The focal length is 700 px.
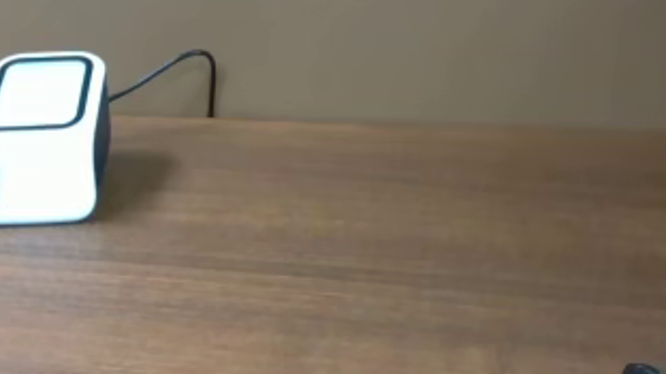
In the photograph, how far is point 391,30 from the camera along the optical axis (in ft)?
1.938

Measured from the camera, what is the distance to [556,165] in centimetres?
56.3

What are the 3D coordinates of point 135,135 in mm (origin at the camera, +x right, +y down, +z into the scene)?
(-175, -45, 600)

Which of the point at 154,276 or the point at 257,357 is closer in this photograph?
the point at 257,357

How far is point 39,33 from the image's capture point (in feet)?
1.987

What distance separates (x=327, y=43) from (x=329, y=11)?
0.029m

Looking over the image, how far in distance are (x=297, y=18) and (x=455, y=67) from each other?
14.3 centimetres

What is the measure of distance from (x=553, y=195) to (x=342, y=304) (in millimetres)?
203

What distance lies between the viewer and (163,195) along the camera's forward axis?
51.2 cm

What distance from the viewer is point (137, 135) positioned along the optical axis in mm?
600

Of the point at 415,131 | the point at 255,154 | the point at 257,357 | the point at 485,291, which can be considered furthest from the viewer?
the point at 415,131

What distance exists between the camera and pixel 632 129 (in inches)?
24.50

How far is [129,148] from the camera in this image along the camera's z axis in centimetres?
57.9

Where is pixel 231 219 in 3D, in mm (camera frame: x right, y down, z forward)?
(-72, 22, 484)

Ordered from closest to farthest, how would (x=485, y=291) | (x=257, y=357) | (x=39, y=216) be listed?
(x=257, y=357) < (x=485, y=291) < (x=39, y=216)

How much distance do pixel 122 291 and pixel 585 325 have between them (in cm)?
26.5

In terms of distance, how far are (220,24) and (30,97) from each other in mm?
183

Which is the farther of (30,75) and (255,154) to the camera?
(255,154)

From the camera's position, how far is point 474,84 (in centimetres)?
61.3

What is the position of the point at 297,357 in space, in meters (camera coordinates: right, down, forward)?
(-0.019, 0.089, 0.368)

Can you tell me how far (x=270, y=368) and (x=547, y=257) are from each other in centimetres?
19.8

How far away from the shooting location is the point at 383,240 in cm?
46.7
